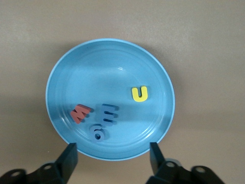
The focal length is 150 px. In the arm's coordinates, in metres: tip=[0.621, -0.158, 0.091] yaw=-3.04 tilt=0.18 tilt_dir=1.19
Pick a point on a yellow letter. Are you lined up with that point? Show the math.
Yellow letter: pixel (140, 99)
Going straight down, the gripper lands at: (120, 113)
Offset right in the picture ≈ 0.031 m
Offset up in the picture ≈ 0.028 m
Picture right, in the arm's axes = (cos(yaw), sin(yaw)) = (cos(-3.04), sin(-3.04)) = (-0.995, -0.101)
Picture up, in the arm's axes = (-sin(yaw), cos(yaw)) = (0.101, -0.995)
Move = offset right × picture right + offset up × picture up = 0.031 × (-0.995, -0.101) + 0.028 × (0.101, -0.995) = (-0.028, -0.031) m
Goal = tip + move = (0.621, -0.158) + (-0.028, -0.031) = (0.593, -0.189) m
Distance to move = √((-0.028)² + (-0.031)²) = 0.042 m
Lined up (within 0.02 m)? 0.042 ≥ 0.02, so no
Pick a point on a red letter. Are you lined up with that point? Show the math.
Red letter: pixel (80, 113)
Going straight down, the gripper lands at: (120, 113)
Offset right in the picture ≈ -0.067 m
Offset up in the picture ≈ 0.002 m
Picture right, in the arm's axes = (cos(yaw), sin(yaw)) = (cos(-3.04), sin(-3.04)) = (-0.995, -0.101)
Picture up, in the arm's axes = (-sin(yaw), cos(yaw)) = (0.101, -0.995)
Move = offset right × picture right + offset up × picture up = -0.067 × (-0.995, -0.101) + 0.002 × (0.101, -0.995) = (0.067, 0.005) m
Goal = tip + move = (0.621, -0.158) + (0.067, 0.005) = (0.688, -0.153) m
Distance to move = √(0.067² + 0.005²) = 0.067 m
Lined up (within 0.02 m)? 0.067 ≥ 0.02, so no
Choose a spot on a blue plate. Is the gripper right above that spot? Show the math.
Blue plate: pixel (107, 69)
Going straight down, the gripper lands at: (120, 113)
Offset right in the picture ≈ -0.020 m
Offset up in the picture ≈ 0.074 m
Picture right, in the arm's axes = (cos(yaw), sin(yaw)) = (cos(-3.04), sin(-3.04)) = (-0.995, -0.101)
Picture up, in the arm's axes = (-sin(yaw), cos(yaw)) = (0.101, -0.995)
Move = offset right × picture right + offset up × picture up = -0.020 × (-0.995, -0.101) + 0.074 × (0.101, -0.995) = (0.027, -0.072) m
Goal = tip + move = (0.621, -0.158) + (0.027, -0.072) = (0.648, -0.230) m
Distance to move = √(0.027² + (-0.072)²) = 0.077 m
Lined up (within 0.02 m)? 0.077 ≥ 0.02, so no
